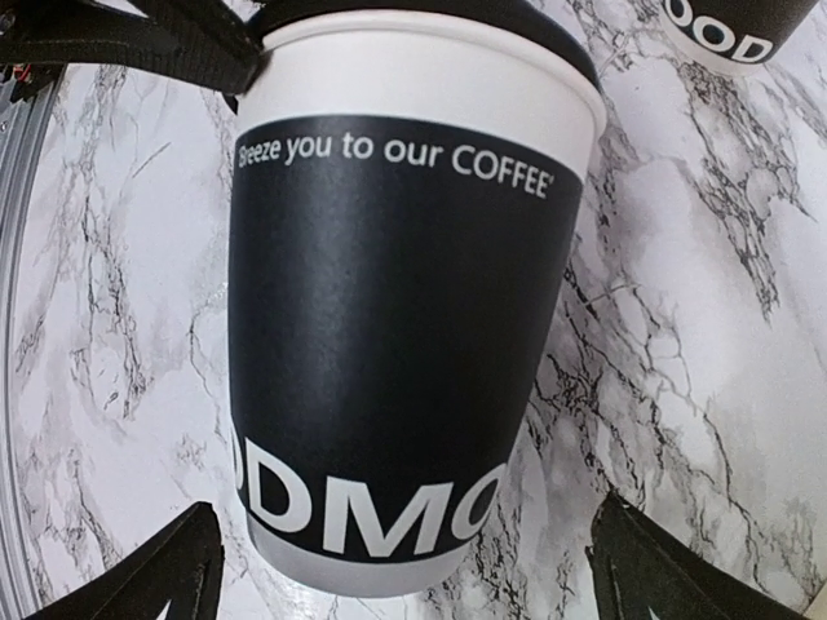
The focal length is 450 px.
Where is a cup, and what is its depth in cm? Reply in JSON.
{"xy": [415, 145], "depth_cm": 6.2}
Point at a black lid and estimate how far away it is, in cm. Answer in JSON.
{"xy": [552, 35], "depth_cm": 6.2}
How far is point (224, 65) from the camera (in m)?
0.068
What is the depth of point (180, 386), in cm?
16.9
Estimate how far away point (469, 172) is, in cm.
6.3
